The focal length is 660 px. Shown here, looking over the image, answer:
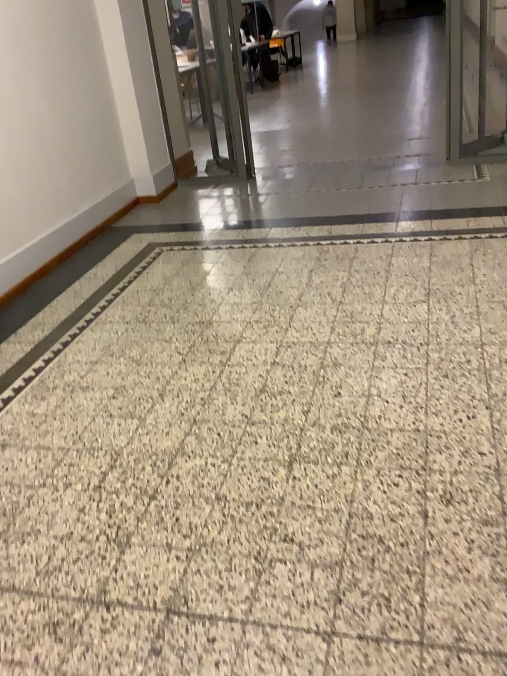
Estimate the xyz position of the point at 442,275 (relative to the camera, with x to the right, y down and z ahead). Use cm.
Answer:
(94, -31, 328)

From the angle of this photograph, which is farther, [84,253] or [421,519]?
[84,253]

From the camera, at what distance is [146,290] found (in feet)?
11.7

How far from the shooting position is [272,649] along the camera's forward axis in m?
1.51

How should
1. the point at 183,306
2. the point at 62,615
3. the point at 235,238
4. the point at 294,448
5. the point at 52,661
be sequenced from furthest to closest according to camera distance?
the point at 235,238 > the point at 183,306 > the point at 294,448 > the point at 62,615 > the point at 52,661

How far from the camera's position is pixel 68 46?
437 centimetres

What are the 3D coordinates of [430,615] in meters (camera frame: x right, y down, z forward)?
(0.41, 0.64, 1.54)

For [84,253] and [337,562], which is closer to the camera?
[337,562]

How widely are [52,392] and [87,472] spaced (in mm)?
618

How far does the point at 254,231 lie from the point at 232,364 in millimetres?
1752

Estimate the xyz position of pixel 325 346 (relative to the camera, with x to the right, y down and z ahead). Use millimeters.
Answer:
(300, 34, 2757)

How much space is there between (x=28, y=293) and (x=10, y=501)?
1.90 metres

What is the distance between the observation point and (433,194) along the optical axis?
4.43 m

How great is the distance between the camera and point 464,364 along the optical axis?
250cm

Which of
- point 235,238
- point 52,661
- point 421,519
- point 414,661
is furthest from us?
point 235,238

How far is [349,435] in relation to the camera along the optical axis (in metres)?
2.19

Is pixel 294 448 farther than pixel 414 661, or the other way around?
pixel 294 448

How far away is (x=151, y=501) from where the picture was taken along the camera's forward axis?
201 centimetres

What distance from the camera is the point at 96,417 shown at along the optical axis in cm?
248

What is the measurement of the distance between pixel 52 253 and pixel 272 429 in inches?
97.8

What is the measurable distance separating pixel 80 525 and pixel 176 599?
44cm

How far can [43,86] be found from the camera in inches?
160

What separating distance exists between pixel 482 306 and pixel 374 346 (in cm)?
59
